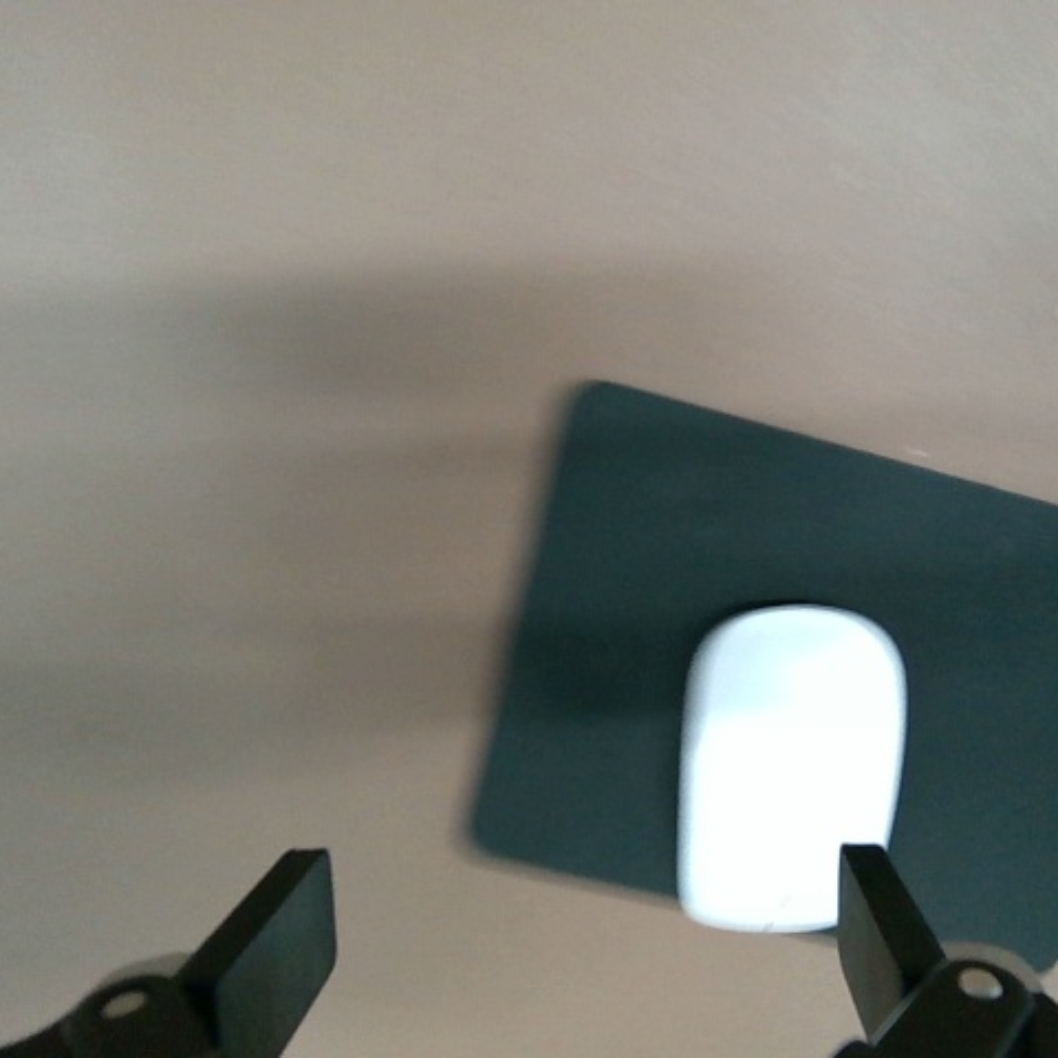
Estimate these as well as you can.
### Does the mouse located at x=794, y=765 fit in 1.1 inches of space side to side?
no

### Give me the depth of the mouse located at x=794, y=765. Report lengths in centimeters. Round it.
Depth: 24 centimeters.

